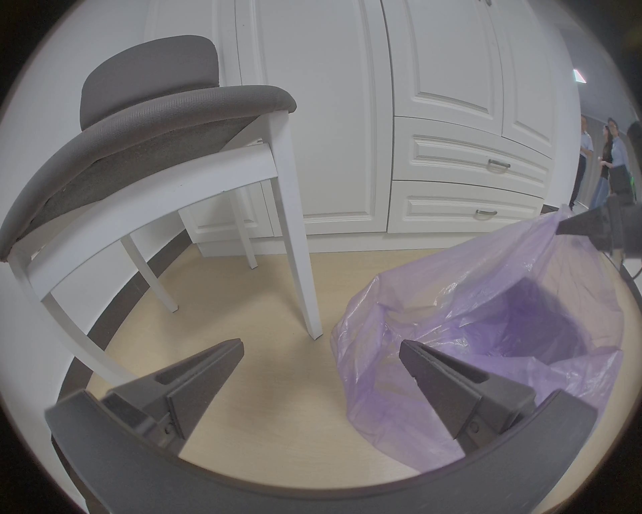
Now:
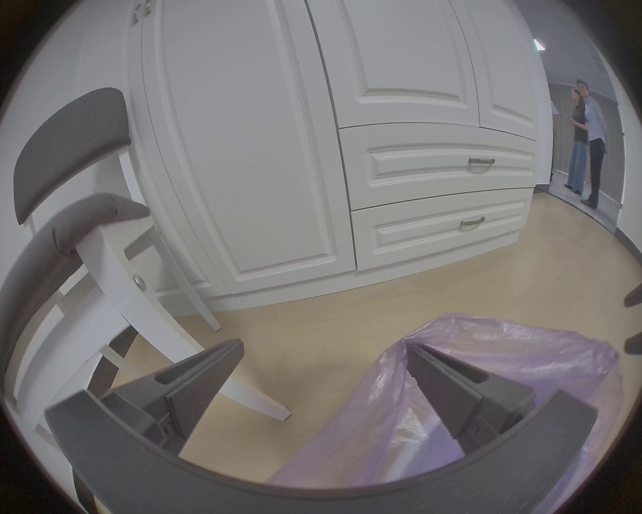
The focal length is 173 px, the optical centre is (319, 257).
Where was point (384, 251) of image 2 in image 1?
[411, 220]
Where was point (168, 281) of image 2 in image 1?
[215, 218]
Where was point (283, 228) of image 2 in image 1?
[337, 183]
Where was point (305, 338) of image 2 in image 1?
[336, 279]
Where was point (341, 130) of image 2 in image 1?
[396, 117]
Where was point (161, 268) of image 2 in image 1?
[213, 205]
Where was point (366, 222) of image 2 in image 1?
[402, 192]
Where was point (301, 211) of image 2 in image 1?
[354, 172]
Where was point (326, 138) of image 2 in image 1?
[384, 121]
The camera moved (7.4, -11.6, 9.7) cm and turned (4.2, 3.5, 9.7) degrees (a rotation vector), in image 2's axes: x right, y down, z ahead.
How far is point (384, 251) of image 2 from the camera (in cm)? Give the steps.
Match in image 1: (411, 220)
Lens distortion: too large to triangulate
Estimated depth ≈ 46.9 cm
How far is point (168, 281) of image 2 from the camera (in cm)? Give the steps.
Match in image 1: (215, 218)
Lens distortion: too large to triangulate
Estimated depth ≈ 46.8 cm
